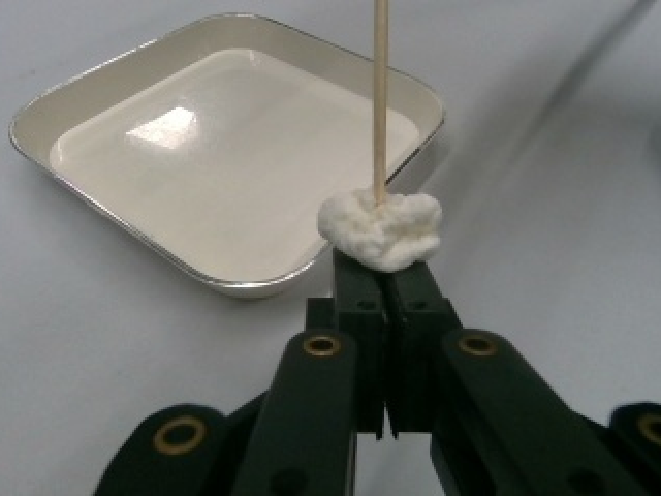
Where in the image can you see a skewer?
(381,98)

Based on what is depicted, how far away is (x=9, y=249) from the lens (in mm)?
162

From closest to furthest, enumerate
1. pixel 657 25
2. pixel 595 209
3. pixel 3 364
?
pixel 3 364 < pixel 595 209 < pixel 657 25

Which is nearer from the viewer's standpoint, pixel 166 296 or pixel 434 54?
pixel 166 296

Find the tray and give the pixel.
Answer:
[228, 156]

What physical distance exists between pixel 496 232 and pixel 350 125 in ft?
0.29

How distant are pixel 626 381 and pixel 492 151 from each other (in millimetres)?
118

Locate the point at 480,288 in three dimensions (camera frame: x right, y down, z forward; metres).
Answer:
(0.056, 0.015, 0.167)

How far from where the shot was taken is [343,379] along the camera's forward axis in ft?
0.21

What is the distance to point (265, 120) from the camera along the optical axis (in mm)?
219

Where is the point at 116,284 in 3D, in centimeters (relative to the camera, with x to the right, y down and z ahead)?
(-7.6, 1.3, 15.6)

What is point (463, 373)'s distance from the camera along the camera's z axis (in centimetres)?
6.4

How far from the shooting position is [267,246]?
169 mm

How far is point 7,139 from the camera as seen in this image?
200mm

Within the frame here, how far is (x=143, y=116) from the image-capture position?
21.3 cm

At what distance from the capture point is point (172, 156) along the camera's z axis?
197 mm

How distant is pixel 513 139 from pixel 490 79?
0.187ft

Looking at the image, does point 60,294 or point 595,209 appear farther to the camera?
point 595,209

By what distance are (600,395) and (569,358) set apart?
0.01 meters
